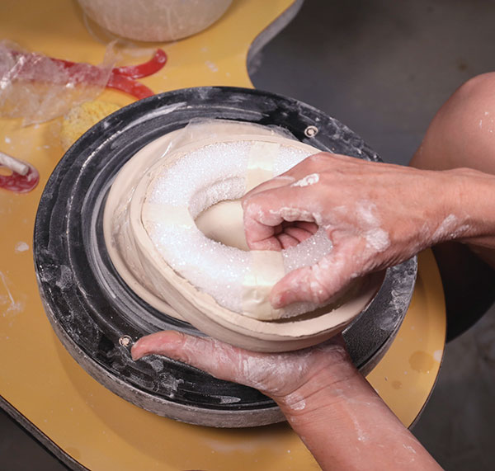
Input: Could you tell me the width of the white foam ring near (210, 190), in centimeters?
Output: 14.2
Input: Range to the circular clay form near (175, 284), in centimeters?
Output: 63.6
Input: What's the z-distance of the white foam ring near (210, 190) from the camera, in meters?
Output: 0.711
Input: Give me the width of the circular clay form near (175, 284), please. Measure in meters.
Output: 0.198
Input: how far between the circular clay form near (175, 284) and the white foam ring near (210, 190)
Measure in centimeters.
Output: 10.7
